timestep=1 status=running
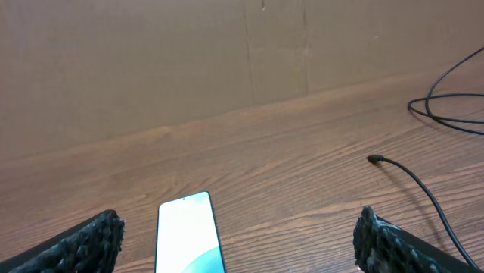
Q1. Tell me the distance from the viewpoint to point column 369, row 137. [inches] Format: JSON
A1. {"estimate_in": 17.2}

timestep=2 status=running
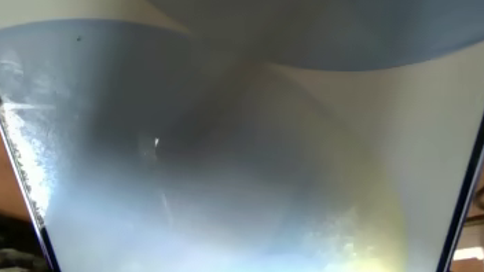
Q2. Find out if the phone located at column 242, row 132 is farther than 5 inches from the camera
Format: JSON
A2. {"estimate": false}

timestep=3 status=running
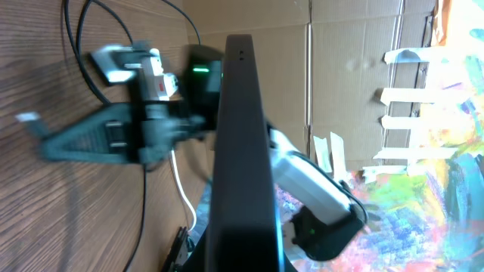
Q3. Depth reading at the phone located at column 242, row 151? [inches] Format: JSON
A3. {"estimate_in": 2.6}

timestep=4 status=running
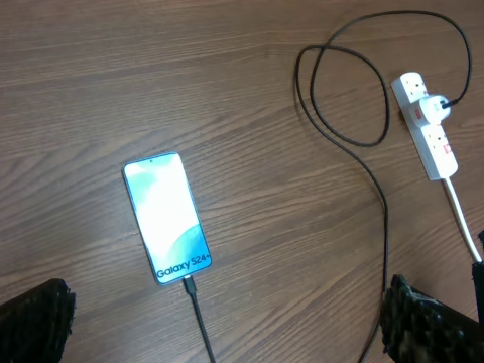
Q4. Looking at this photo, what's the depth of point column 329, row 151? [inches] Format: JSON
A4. {"estimate_in": 21.5}

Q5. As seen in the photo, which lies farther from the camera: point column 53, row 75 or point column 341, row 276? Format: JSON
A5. {"estimate": "point column 341, row 276"}

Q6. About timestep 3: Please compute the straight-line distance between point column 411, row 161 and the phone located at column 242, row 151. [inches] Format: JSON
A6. {"estimate_in": 47.6}

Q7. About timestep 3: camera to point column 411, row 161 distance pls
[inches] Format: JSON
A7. {"estimate_in": 40.7}

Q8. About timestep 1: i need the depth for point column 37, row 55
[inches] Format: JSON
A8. {"estimate_in": 19.3}

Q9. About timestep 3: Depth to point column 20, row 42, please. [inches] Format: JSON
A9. {"estimate_in": 10.8}

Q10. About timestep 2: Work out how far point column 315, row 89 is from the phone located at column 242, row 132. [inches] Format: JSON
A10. {"estimate_in": 0.5}

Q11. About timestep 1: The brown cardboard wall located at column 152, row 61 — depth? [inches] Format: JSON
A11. {"estimate_in": 21.3}

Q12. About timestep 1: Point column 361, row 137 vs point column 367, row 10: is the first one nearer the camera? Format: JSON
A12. {"estimate": true}

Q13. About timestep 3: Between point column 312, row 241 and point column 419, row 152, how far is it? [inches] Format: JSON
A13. {"estimate_in": 33.9}

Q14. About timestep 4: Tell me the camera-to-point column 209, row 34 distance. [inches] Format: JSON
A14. {"estimate_in": 19.7}

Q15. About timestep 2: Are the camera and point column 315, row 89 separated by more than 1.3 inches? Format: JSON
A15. {"estimate": true}

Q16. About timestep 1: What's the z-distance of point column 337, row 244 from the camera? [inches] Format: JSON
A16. {"estimate_in": 10.6}

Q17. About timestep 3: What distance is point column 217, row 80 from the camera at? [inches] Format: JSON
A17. {"estimate_in": 12.0}

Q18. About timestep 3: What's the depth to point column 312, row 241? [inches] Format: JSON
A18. {"estimate_in": 16.8}

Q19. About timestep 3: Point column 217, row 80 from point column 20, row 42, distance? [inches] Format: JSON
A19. {"estimate_in": 8.8}

